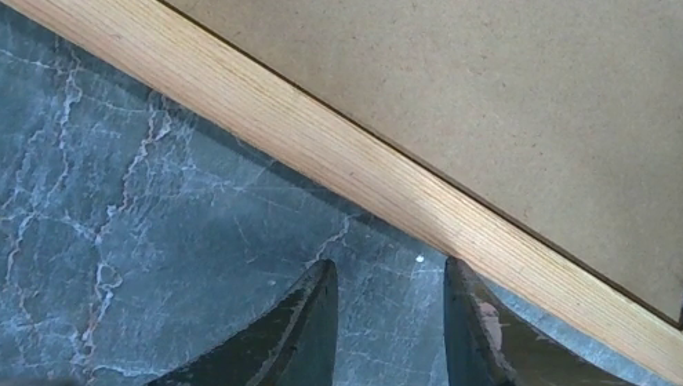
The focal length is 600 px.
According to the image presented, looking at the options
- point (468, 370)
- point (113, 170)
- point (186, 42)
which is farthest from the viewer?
point (113, 170)

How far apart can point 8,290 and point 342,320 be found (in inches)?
3.14

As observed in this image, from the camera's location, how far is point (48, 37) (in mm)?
131

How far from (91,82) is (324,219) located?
0.204 feet

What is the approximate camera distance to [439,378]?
17.5cm

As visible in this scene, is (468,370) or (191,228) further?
(191,228)

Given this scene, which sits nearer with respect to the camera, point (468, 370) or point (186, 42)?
point (468, 370)

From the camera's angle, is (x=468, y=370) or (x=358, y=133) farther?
(x=358, y=133)

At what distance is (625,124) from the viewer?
15.5cm

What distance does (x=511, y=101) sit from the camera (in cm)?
14.7

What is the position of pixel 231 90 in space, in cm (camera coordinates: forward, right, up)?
(12.4, -2.2, 2.1)

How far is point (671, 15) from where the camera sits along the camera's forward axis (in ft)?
0.494

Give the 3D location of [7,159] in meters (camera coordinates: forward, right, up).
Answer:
(0.136, -0.072, 0.007)

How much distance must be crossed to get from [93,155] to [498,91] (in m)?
0.096

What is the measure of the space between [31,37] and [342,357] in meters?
0.108

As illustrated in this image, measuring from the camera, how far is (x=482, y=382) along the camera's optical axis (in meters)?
0.079

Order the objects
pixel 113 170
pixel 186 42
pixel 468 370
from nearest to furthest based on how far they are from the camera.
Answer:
pixel 468 370 → pixel 186 42 → pixel 113 170

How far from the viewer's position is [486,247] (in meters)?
0.146

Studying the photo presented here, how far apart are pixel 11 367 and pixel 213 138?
0.072m

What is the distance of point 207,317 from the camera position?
0.507ft

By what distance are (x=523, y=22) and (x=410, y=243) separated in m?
0.064

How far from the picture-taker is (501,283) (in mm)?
149

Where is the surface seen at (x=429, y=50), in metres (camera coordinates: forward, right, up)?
(0.139, 0.021, 0.033)
